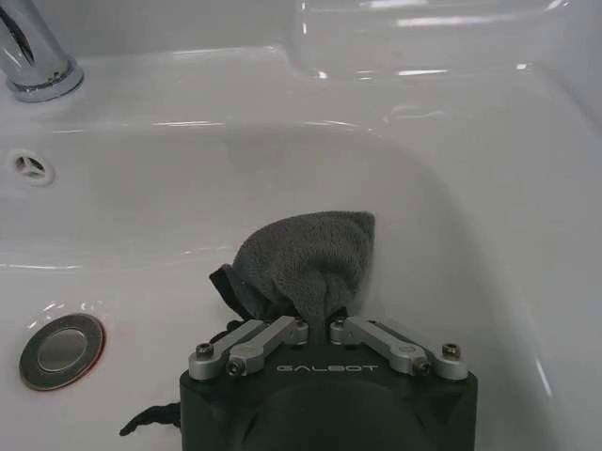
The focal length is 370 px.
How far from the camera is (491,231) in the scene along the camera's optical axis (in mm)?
164

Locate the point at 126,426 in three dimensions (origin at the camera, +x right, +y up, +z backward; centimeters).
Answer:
(-11.0, -13.1, -23.9)

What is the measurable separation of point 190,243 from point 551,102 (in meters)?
0.260

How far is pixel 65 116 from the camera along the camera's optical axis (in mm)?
252

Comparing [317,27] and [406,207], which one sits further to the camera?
[317,27]

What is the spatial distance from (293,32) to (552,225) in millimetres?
211

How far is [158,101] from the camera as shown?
25.4 centimetres

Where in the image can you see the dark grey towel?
(301, 264)

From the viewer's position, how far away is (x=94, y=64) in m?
0.286

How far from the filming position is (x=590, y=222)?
0.159 m

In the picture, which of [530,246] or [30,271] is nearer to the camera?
[530,246]

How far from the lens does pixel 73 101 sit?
0.261 m

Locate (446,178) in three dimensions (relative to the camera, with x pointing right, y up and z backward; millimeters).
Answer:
(78, 25, -186)

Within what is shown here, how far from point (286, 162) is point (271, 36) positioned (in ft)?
0.358

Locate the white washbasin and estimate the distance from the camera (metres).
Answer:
(488, 188), 0.179 metres

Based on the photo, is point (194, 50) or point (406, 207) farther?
point (194, 50)

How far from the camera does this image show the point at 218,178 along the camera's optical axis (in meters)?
0.253

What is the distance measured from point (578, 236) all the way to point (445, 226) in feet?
0.178

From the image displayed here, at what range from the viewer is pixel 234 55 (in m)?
0.282
